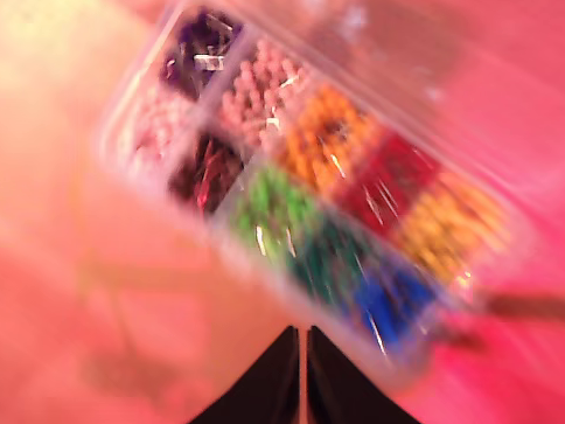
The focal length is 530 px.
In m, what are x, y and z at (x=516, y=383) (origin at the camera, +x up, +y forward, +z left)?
(-0.057, 0.173, -0.078)

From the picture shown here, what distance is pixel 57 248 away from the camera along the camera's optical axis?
205 mm

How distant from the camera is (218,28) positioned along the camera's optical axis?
0.580 feet

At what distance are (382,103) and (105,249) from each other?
0.375 feet

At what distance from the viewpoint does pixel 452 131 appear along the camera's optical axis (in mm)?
165

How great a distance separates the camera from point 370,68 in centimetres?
17.0

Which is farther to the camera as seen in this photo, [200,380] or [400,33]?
[200,380]

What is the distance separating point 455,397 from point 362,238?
6.5cm

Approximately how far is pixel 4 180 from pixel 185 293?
0.083 metres

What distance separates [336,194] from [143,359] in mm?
99

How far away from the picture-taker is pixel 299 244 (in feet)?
0.567

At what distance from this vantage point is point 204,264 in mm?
192

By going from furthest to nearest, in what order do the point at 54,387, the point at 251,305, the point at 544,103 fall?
the point at 54,387 → the point at 251,305 → the point at 544,103

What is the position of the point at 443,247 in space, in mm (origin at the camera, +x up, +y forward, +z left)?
(-11, 163, -50)

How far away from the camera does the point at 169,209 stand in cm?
19.3

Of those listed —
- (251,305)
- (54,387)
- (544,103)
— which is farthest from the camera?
(54,387)

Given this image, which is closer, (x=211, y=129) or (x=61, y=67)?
(x=211, y=129)

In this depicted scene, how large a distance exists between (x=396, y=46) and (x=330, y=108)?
2.9 cm

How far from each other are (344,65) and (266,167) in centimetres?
4.1

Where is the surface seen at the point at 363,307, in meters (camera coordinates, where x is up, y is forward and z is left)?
(-0.031, 0.171, -0.026)

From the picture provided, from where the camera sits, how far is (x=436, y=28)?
0.546 feet

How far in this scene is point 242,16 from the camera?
176 mm
